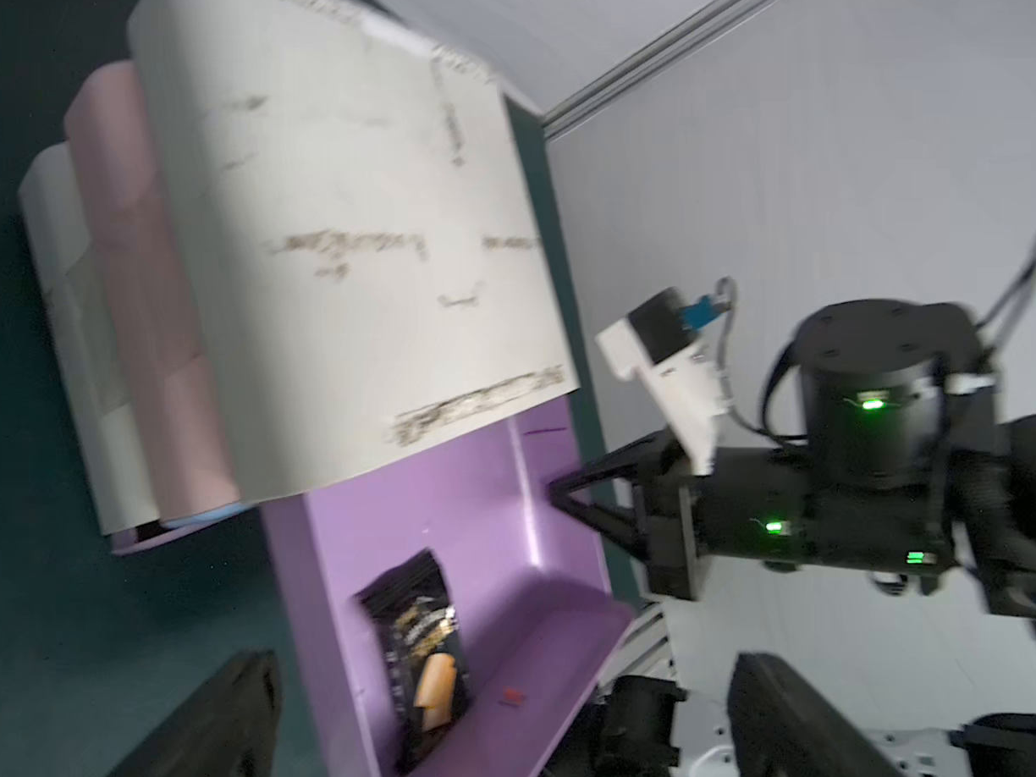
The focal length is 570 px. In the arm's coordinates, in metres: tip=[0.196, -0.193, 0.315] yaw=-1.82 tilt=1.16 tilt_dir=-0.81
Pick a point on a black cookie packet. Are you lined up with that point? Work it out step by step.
Black cookie packet: at (406, 601)
Spot straight below the gripper: (18, 660)
Gap right in the image ≈ 0.110 m
Gap up in the image ≈ 0.024 m
Image right, in the arm's axes = (cos(yaw), sin(yaw)) = (cos(-1.82), sin(-1.82)) = (-0.247, -0.969)
Image up, in the arm's axes = (-sin(yaw), cos(yaw)) = (0.969, -0.247)
Move = gap right · image right + gap up · image up = 0.110 · (-0.247, -0.969) + 0.024 · (0.969, -0.247) = (-0.004, -0.113) m
New position = tip + move = (0.196, -0.193) + (-0.004, -0.113) = (0.192, -0.306) m
Length of the move = √((-0.004)² + (-0.113)²) = 0.113 m
Lined up (within 0.02 m)? 0.113 ≥ 0.02, so no
